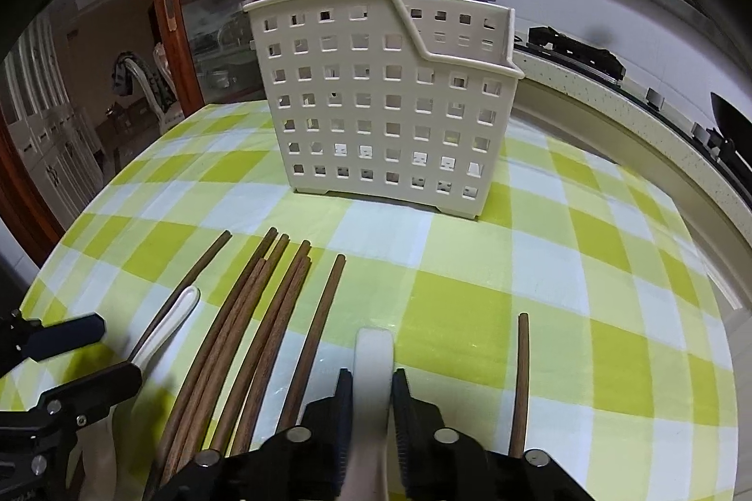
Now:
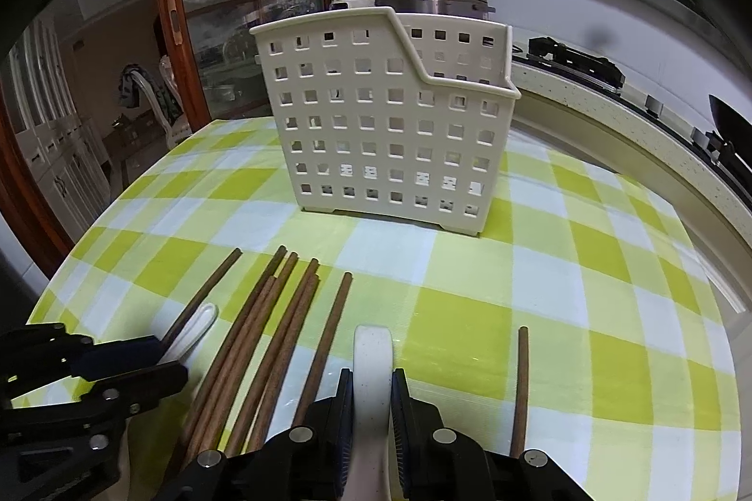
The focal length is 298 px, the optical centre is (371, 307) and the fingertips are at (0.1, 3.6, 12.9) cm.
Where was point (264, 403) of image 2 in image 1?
[252, 391]
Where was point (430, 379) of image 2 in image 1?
[427, 366]
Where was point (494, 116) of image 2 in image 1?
[496, 95]
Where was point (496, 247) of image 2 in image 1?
[495, 231]
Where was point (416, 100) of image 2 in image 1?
[415, 77]
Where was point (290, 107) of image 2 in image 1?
[283, 84]
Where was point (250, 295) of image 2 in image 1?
[239, 278]
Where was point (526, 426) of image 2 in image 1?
[526, 417]
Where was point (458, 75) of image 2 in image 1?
[458, 55]
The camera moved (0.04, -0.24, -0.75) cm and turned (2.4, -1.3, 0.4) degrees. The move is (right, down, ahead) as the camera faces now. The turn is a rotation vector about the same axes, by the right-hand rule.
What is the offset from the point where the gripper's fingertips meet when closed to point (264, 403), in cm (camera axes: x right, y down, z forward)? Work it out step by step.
In image 1: (252, 391)
Lens distortion: small
Without the rotation = (252, 391) rotated by (-2.4, 1.3, -0.4) degrees = (259, 405)
Disparity in x = 259 - 264 = -5 px, too small to triangulate
Depth ≈ 13.5 cm
Right of the camera ≈ -5.3 cm
Down from the camera ≈ 4.8 cm
Offset = (right, down, depth) - fingertips = (-5.3, 4.8, 13.5) - (0.1, 3.6, 12.9) = (-5.4, 1.2, 0.6) cm
Is that point where the fingertips would close? no
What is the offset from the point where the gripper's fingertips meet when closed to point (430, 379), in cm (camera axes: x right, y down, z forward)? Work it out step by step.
In image 1: (427, 366)
Lens distortion: small
Without the rotation = (427, 366) rotated by (-2.4, 1.3, -0.4) degrees = (435, 379)
Disparity in x = 435 - 430 = 5 px, too small to triangulate
Depth ≈ 14.3 cm
Right of the camera ≈ 2.9 cm
Down from the camera ≈ 3.6 cm
Offset = (right, down, depth) - fingertips = (2.9, 3.6, 14.3) - (0.1, 3.6, 12.9) = (2.8, 0.0, 1.4) cm
Is that point where the fingertips would close? maybe
